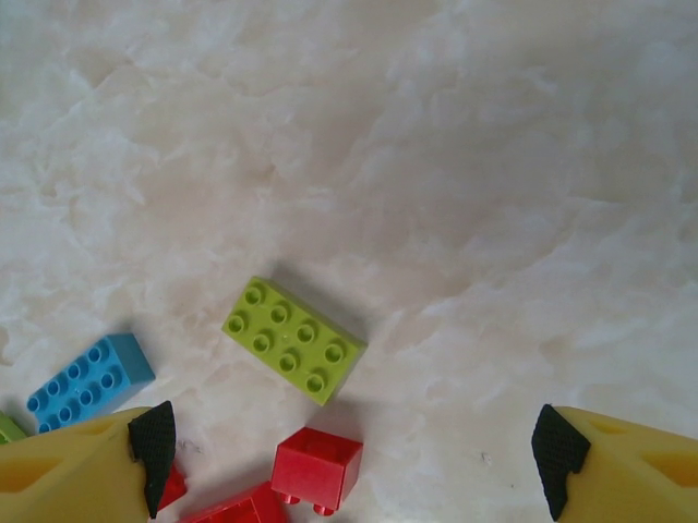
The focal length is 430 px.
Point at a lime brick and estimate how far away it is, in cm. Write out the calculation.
Pixel: (292, 341)
Edges: (235, 302), (346, 376)
Apparent span = √((346 - 235)² + (376 - 302)²) = 133 px
Actual span ≈ 6.5 cm
Depth = focal length × actual span / apparent span = 430 × 6.5 / 133 = 21.0 cm
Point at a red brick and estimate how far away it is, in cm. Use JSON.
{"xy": [320, 470], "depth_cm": 17.9}
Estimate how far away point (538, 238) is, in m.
0.195
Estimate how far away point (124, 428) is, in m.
0.078
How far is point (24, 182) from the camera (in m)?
0.283
